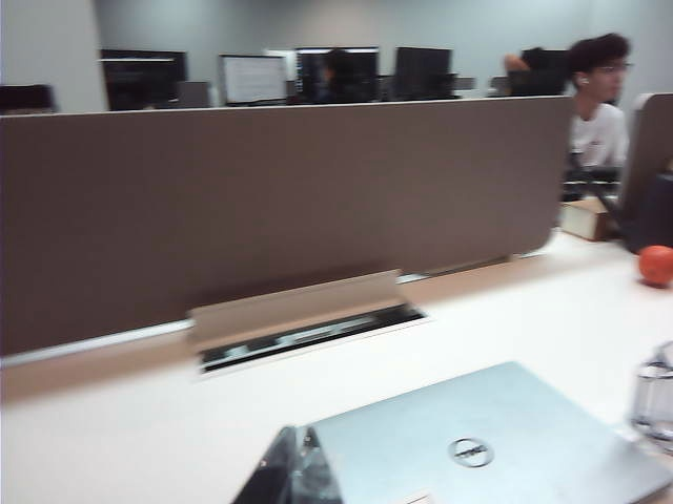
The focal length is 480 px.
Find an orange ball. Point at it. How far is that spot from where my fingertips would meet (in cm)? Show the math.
Where the fingertips would meet: pixel (298, 444), depth ≈ 9.5 cm
Orange ball: pixel (655, 264), depth ≈ 89.8 cm
Ahead = object depth - fingertip depth = 89.8 - 9.5 = 80.3 cm
Right of the fingertips ≈ 59.0 cm
Down from the fingertips ≈ -1.8 cm
Straight-line distance = √(ahead² + right² + down²) = √(80.3² + 59.0² + (-1.8)²) = 99.7 cm
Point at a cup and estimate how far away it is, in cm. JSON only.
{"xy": [657, 405], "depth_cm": 51.8}
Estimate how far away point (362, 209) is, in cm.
83.7
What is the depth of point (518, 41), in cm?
556.5
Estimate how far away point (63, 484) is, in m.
0.492
